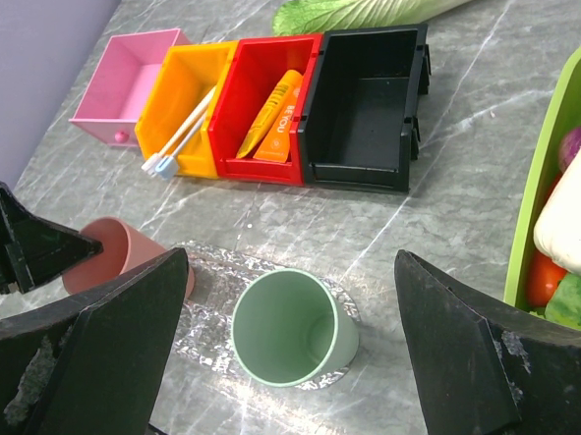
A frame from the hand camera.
Question: how far past the point at (13, 410) is the point at (480, 125), depth-wise
Give it in inches. A rough figure will do.
Answer: By about 14 inches.

Question: Distance of the point at (126, 349) from the lens (inches)? A rough figure will do.
Answer: The depth is 4 inches.

Question: How far into the scene is the point at (325, 190), counting from the camera (inches)? A rough figure will do.
Answer: Its depth is about 19 inches.

Question: For this photo, is the point at (326, 1) or the point at (137, 165) closer to the camera?
Answer: The closer one is the point at (326, 1).

Question: I'm checking: the point at (348, 233) further than 30 inches from the camera? Yes or no?
Answer: no

